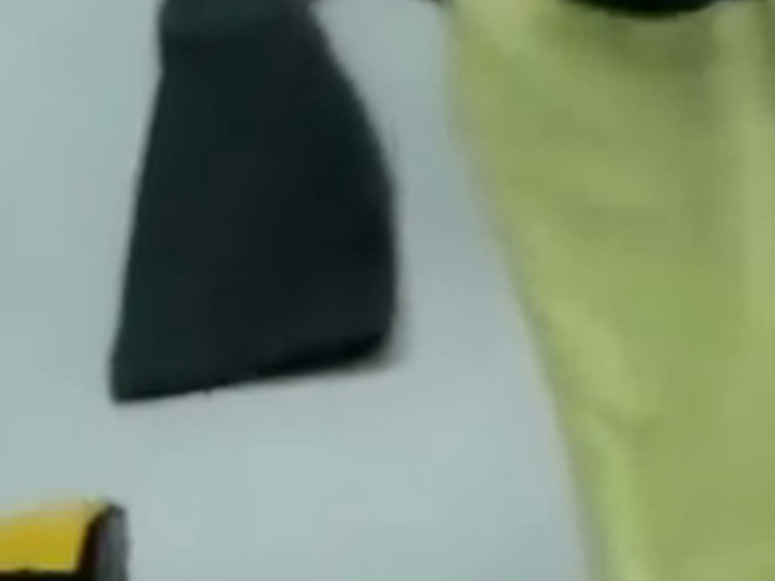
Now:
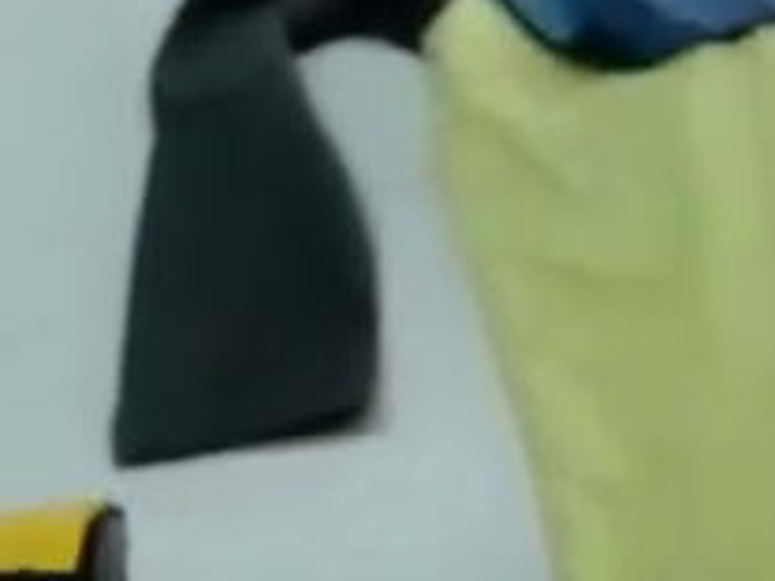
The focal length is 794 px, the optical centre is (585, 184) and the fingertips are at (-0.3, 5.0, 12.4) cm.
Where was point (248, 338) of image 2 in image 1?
[258, 272]
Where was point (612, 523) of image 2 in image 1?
[639, 459]
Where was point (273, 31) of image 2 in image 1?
out of view
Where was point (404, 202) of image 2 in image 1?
[421, 138]
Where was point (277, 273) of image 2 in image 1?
[290, 206]
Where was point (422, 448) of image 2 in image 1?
[442, 380]
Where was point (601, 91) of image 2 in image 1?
[617, 37]
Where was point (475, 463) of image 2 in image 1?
[496, 395]
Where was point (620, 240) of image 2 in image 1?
[640, 179]
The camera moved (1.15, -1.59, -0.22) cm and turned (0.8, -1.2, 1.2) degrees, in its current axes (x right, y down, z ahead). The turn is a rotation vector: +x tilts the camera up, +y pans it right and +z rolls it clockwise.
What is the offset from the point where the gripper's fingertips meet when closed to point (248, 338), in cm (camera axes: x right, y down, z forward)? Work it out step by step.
In image 1: (258, 272)
Lens distortion: too large to triangulate
Depth by eye ~ 22.0 cm
Right of the camera ~ -10.1 cm
Down from the camera ~ 4.6 cm
Offset = (right, down, depth) - fingertips = (-10.1, 4.6, 22.0) - (-0.3, 5.0, 12.4) = (-9.8, -0.4, 9.6) cm
If I closed now, would that point be between the fingertips? no
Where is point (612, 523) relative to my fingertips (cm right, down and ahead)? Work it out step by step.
In image 1: (639, 459)
Lens distortion: too large to triangulate
Depth by eye ~ 18.6 cm
Right of the camera ~ 0.7 cm
Down from the camera ~ 8.5 cm
Offset = (right, down, depth) - fingertips = (0.7, 8.5, 18.6) - (-0.3, 5.0, 12.4) = (1.0, 3.5, 6.2) cm
If I closed now, would that point be between the fingertips? no
